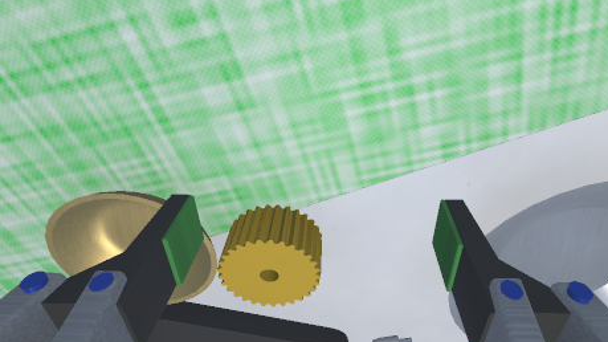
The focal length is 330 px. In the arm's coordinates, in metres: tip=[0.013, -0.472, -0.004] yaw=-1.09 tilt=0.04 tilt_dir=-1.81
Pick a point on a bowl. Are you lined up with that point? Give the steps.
Bowl: pixel (111, 232)
Going straight down, the gripper lands at: (322, 135)
Offset right in the picture ≈ -0.112 m
Offset up in the picture ≈ -0.059 m
Picture right, in the arm's axes = (cos(yaw), sin(yaw)) = (cos(-1.09), sin(-1.09)) = (0.462, -0.887)
Picture up, in the arm's axes = (-sin(yaw), cos(yaw)) = (0.887, 0.462)
Move = offset right × picture right + offset up × picture up = -0.112 × (0.462, -0.887) + (-0.059) × (0.887, 0.462) = (-0.104, 0.072) m
Target = tip + move = (0.013, -0.472) + (-0.104, 0.072) = (-0.091, -0.400) m
Length of the move = √((-0.104)² + 0.072²) = 0.126 m
Lined up (within 0.02 m)? 0.126 ≥ 0.02, so no
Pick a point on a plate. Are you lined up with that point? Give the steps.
Plate: pixel (602, 247)
Going straight down, the gripper lands at: (322, 135)
Offset right in the picture ≈ 0.158 m
Offset up in the picture ≈ -0.070 m
Picture right, in the arm's axes = (cos(yaw), sin(yaw)) = (cos(-1.09), sin(-1.09)) = (0.462, -0.887)
Picture up, in the arm's axes = (-sin(yaw), cos(yaw)) = (0.887, 0.462)
Move = offset right × picture right + offset up × picture up = 0.158 × (0.462, -0.887) + (-0.070) × (0.887, 0.462) = (0.011, -0.172) m
Target = tip + move = (0.013, -0.472) + (0.011, -0.172) = (0.024, -0.644) m
Length of the move = √(0.011² + (-0.172)²) = 0.172 m
Lined up (within 0.02 m)? 0.172 ≥ 0.02, so no
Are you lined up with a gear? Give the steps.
Gear: pixel (274, 249)
Going straight down, the gripper lands at: (322, 135)
Offset right in the picture ≈ -0.022 m
Offset up in the picture ≈ -0.049 m
Picture right, in the arm's axes = (cos(yaw), sin(yaw)) = (cos(-1.09), sin(-1.09)) = (0.462, -0.887)
Picture up, in the arm's axes = (-sin(yaw), cos(yaw)) = (0.887, 0.462)
Move = offset right × picture right + offset up × picture up = -0.022 × (0.462, -0.887) + (-0.049) × (0.887, 0.462) = (-0.054, -0.003) m
Target = tip + move = (0.013, -0.472) + (-0.054, -0.003) = (-0.041, -0.475) m
Length of the move = √((-0.054)² + (-0.003)²) = 0.054 m
Lined up (within 0.02 m)? 0.054 ≥ 0.02, so no
